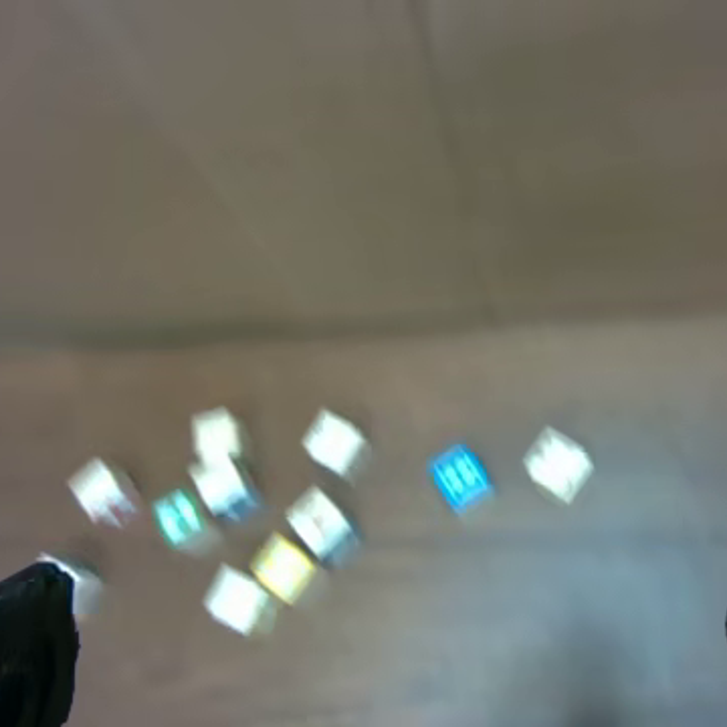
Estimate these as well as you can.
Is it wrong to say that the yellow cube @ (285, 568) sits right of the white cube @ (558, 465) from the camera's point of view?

yes

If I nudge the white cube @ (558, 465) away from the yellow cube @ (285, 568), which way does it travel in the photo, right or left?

right

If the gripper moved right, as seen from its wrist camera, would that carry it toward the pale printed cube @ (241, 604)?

no

